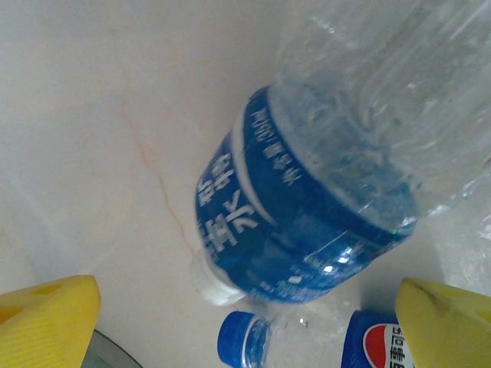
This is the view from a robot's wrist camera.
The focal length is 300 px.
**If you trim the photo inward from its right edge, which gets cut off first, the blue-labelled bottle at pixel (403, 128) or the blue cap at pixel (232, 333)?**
The blue-labelled bottle.

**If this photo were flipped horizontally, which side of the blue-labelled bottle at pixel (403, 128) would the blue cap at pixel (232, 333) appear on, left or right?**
Right.

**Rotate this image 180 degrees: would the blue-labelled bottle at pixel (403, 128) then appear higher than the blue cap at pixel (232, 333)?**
No.

